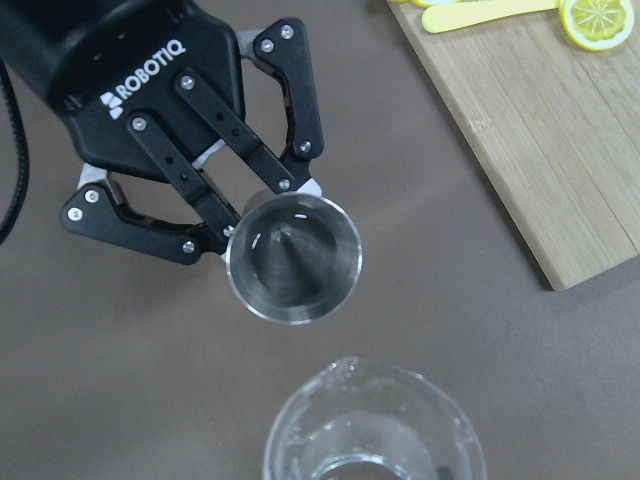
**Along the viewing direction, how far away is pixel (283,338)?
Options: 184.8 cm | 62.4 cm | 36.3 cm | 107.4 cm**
36.3 cm

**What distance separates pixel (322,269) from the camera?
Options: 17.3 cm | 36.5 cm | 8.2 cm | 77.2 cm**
17.3 cm

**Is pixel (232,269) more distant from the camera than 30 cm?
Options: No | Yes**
No

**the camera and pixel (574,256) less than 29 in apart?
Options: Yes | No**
Yes

